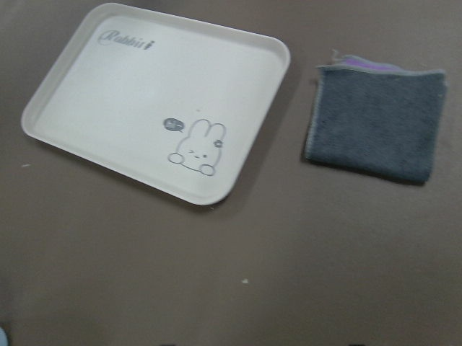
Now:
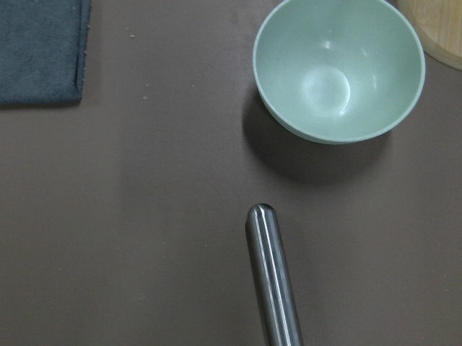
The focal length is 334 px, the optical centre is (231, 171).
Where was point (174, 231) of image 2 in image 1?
out of view
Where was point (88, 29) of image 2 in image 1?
[439, 115]
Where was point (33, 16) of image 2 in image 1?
[391, 94]
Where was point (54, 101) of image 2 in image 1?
[399, 177]
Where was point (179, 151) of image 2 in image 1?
out of view
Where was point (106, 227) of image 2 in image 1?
[441, 319]
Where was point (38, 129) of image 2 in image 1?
[379, 198]
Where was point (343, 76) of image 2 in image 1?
out of view
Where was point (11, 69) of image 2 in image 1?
[366, 138]
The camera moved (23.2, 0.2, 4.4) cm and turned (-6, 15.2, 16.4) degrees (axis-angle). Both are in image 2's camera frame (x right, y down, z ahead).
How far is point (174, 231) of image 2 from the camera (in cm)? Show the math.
Match in image 1: out of view, so can't triangulate
Estimated depth ≈ 29.0 cm
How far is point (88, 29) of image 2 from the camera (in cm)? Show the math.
Match in image 1: (439, 115)
Lens distortion: small
Corrected for the turn = (439, 115) rotated by (6, -15.2, -16.4) degrees = (310, 46)
Disparity in x = 310 − 88 = 222 px
Pixels from centre = 310 − 231 = 79 px
Depth = (focal length × move right − pixels from centre × move ahead) / disparity = (334 × 23.2 − 79 × 4.4) / 222 = (7748.8 − 347.6) / 222 = 7401.2 / 222 = 33.3 cm
